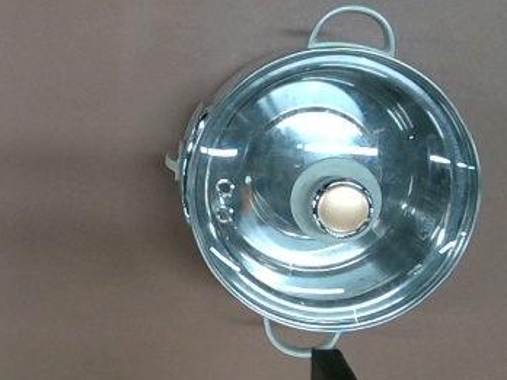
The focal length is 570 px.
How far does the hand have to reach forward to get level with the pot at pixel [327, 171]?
10.7 in.

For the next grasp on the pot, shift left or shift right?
Right.

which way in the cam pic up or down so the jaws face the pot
Up.

